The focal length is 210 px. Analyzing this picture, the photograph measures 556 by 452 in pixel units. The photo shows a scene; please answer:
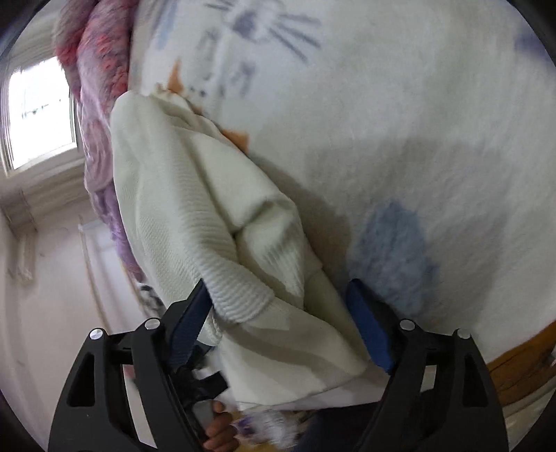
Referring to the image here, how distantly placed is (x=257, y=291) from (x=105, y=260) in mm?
3097

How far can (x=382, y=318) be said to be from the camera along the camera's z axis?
0.234 feet

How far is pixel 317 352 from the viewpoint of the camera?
0.298 ft

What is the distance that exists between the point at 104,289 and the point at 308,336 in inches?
114.09

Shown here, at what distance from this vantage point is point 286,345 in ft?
0.307

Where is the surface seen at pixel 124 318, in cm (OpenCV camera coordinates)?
(-175.1, 104.5, 182.8)

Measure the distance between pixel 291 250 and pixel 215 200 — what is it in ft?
0.144

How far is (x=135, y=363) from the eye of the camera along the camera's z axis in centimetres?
4.5

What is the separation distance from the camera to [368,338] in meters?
0.075

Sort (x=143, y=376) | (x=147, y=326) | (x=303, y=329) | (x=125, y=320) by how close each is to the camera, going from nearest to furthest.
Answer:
(x=143, y=376) → (x=147, y=326) → (x=303, y=329) → (x=125, y=320)

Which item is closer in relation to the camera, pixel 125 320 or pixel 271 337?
pixel 271 337

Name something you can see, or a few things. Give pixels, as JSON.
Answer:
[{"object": "pink-purple fuzzy blanket", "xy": [94, 70]}, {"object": "printed bedsheet", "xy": [434, 104]}, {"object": "bright window", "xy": [38, 111]}, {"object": "sweater", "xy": [209, 216]}]

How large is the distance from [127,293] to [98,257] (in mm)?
721

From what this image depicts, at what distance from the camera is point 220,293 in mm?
88

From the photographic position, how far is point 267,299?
8.9cm

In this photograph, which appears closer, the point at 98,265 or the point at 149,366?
the point at 149,366

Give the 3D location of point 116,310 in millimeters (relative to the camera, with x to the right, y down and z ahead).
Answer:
(-1884, 976, 1831)

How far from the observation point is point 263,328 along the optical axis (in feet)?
0.297
